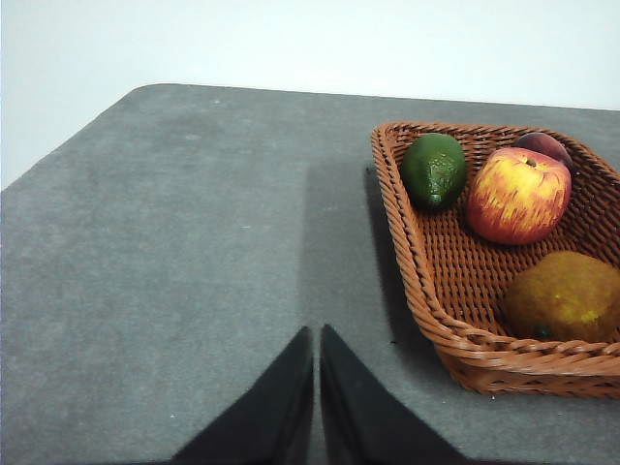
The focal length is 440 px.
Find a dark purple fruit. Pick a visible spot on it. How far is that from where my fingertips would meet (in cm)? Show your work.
Where the fingertips would meet: at (320, 338), depth ≈ 12.3 cm
Dark purple fruit: at (544, 145), depth ≈ 36.7 cm
Forward = object depth - fingertip depth = 36.7 - 12.3 = 24.4 cm
Right of the fingertips ≈ 18.8 cm
Down from the fingertips ≈ -10.2 cm
Total distance = √(forward² + right² + down²) = √(24.4² + 18.8² + (-10.2)²) = 32.4 cm
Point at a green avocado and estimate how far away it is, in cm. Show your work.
Location: (435, 170)
Edge pixels: (422, 135), (447, 209)
Span in the image = √((447 - 422)² + (209 - 135)²) = 78 px
True span ≈ 6.9 cm
Distance from the camera = focal length · true span / span in the image = 440 · 6.9 / 78 = 38.9 cm
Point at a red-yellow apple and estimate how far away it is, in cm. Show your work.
Location: (518, 194)
Edge pixels: (502, 244), (533, 151)
Span in the image = √((533 - 502)² + (244 - 151)²) = 98 px
True span ≈ 7.5 cm
Distance from the camera = focal length · true span / span in the image = 440 · 7.5 / 98 = 33.7 cm
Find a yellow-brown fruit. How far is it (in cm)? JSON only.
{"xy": [564, 295], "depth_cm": 24.0}
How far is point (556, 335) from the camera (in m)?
0.238
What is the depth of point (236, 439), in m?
0.072
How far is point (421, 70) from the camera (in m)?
0.680
